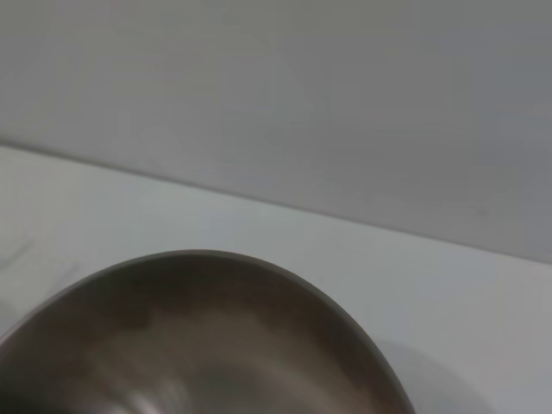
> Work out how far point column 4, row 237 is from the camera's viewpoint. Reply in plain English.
Point column 4, row 237 sits about 0.466 m away.
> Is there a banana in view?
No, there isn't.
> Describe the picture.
A dark brownish, round, bowl-like object is in the foreground on a white surface, with a plain grey wall behind it.
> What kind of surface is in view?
It is a plain white surface next to a grey wall.
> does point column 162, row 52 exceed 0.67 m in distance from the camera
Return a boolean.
False
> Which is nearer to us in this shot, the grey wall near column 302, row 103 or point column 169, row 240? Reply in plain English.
The grey wall near column 302, row 103 is closer to the camera.
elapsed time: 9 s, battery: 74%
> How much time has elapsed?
9 s
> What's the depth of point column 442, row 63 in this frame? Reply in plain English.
I'd estimate 0.318 m.
